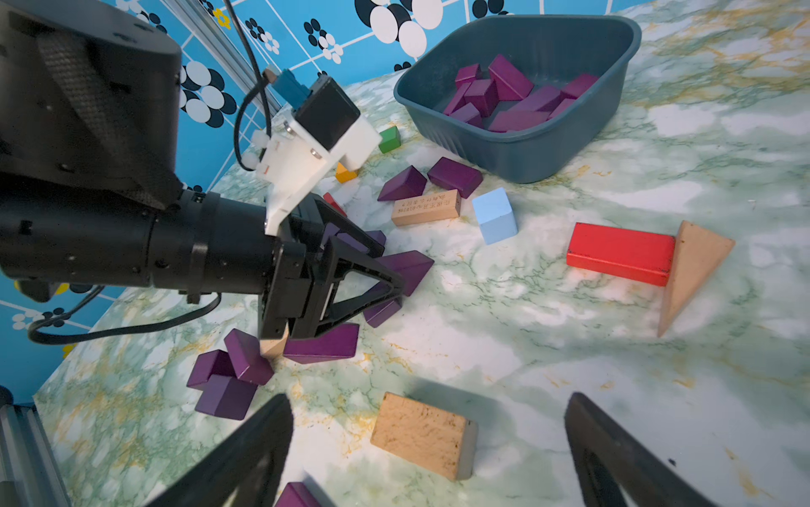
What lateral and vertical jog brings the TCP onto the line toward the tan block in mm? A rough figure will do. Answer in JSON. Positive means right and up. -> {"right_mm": 0, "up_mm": -79}
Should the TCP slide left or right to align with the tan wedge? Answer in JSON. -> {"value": "right"}
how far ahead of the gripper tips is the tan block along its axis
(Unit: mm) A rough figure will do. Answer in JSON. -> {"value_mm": 41}
